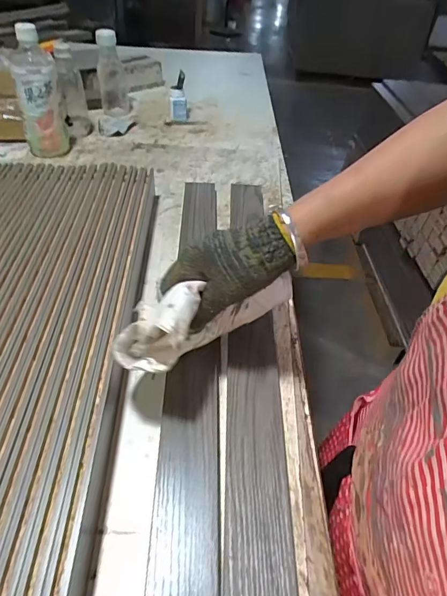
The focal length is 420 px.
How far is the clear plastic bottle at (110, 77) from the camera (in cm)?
94.3
